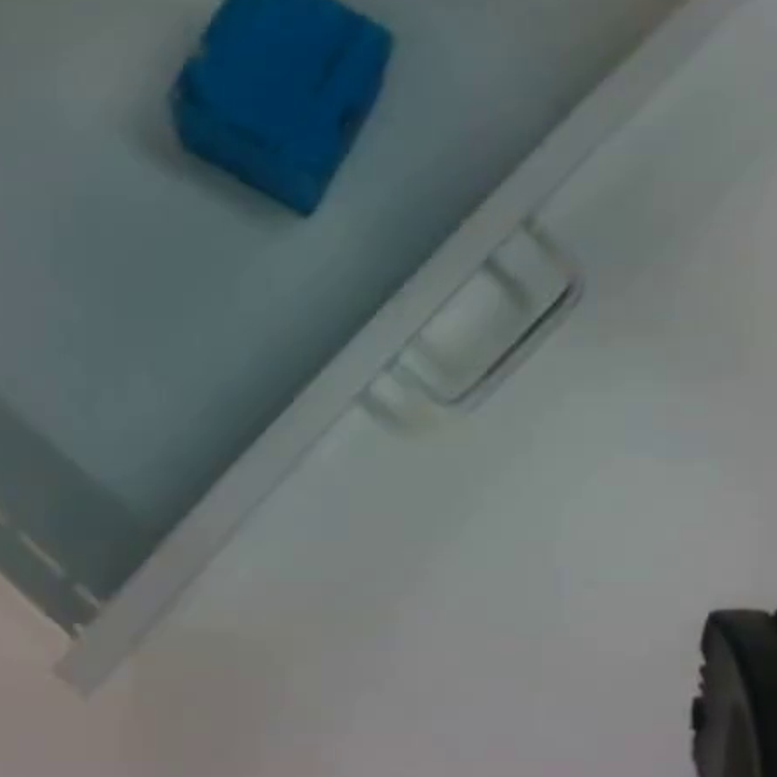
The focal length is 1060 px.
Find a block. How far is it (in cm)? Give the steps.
Pixel: (282, 82)
Edges: (200, 39), (358, 130)
Apparent span = √((358 − 200)² + (130 − 39)²) = 182 px
Actual span ≈ 5.5 cm
Depth = focal length × actual span ÷ apparent span = 1060 × 5.5 ÷ 182 = 32.0 cm
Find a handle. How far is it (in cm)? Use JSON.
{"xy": [479, 330], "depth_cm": 35.9}
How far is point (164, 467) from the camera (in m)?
0.347
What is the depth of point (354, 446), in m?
0.352
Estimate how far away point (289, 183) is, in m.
0.338
